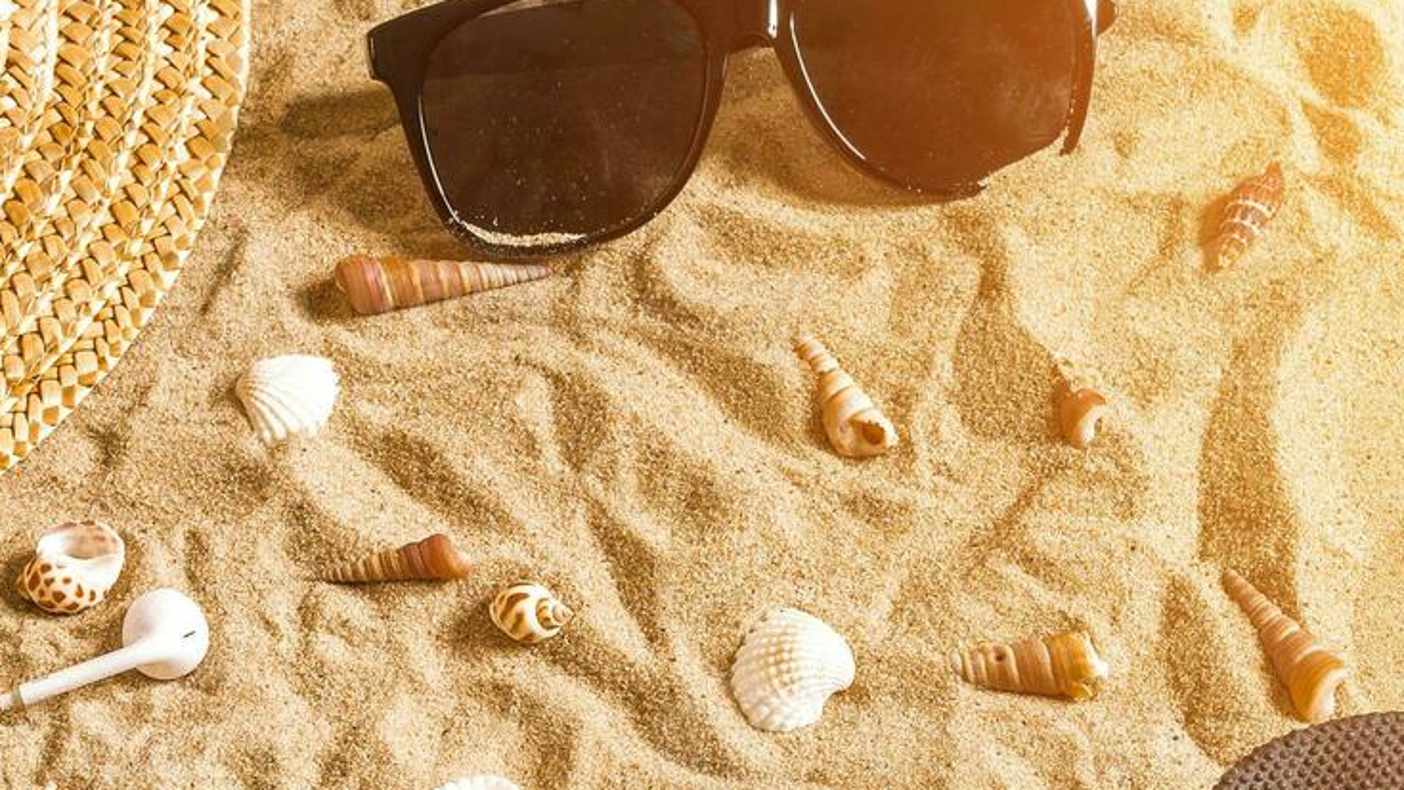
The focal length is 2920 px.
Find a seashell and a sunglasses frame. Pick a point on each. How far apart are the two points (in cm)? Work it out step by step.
Seashell: at (425, 282), depth ~ 58.3 cm
Sunglasses frame: at (731, 35), depth ~ 59.1 cm
Offset across the image ~ 8.1 cm
Depth offset = 59.1 - 58.3 = 0.8 cm
Distance = sqrt(offset across the image**2 + depth offset**2) = sqrt(8.1**2 + 0.8**2) = 8.1 cm
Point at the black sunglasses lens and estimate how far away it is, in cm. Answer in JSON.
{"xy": [942, 58], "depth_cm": 59.1}
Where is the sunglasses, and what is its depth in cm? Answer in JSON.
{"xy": [658, 52], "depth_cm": 59.4}
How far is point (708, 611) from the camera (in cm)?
55.0
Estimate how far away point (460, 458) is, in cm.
56.7
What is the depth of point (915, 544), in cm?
55.7
